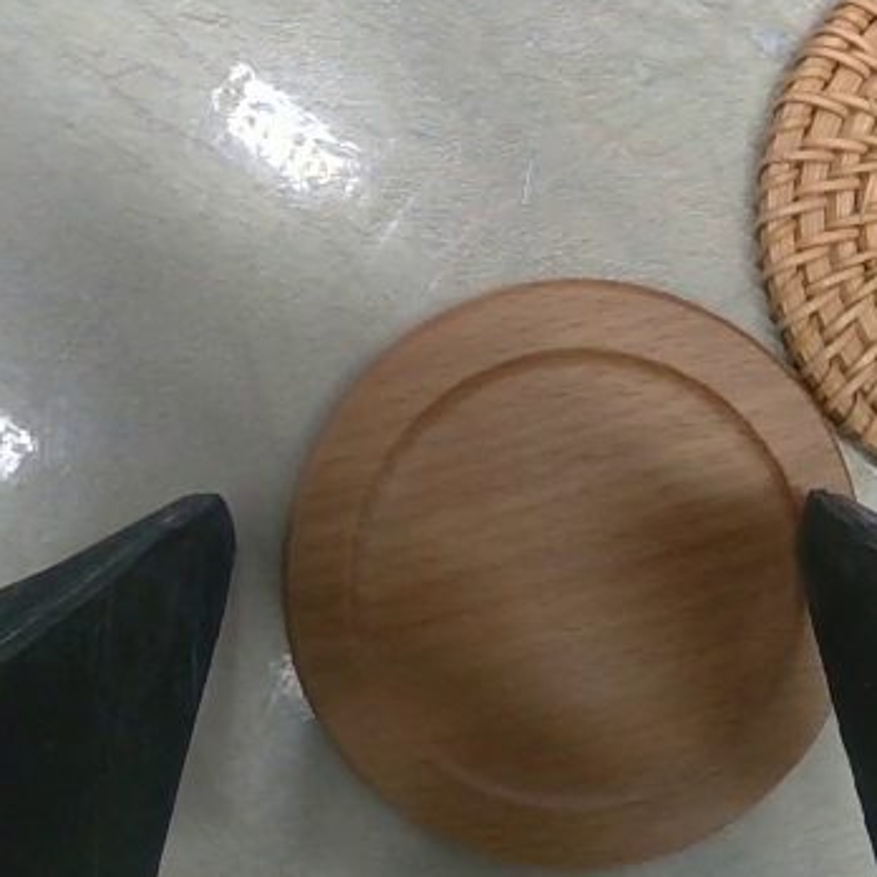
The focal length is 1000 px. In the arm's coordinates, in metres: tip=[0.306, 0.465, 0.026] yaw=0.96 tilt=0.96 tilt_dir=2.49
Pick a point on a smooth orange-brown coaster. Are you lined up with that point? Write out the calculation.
Smooth orange-brown coaster: at (543, 588)
Spot straight below the gripper: (511, 514)
Gap right in the picture ≈ 0.005 m
Gap up in the picture ≈ -0.011 m
Picture right, in the arm's axes = (cos(yaw), sin(yaw)) = (cos(0.96), sin(0.96)) = (0.574, 0.819)
Picture up, in the arm's axes = (-sin(yaw), cos(yaw)) = (-0.819, 0.574)
Move = gap right * picture right + gap up * picture up = 0.005 * (0.574, 0.819) + (-0.011) * (-0.819, 0.574) = (0.012, -0.002) m
New position = tip + move = (0.306, 0.465) + (0.012, -0.002) = (0.318, 0.463) m
Length of the move = sqrt(0.012^2 + (-0.002)^2) = 0.012 m
Lined up (within 0.02 m)? 0.012 < 0.02, so yes
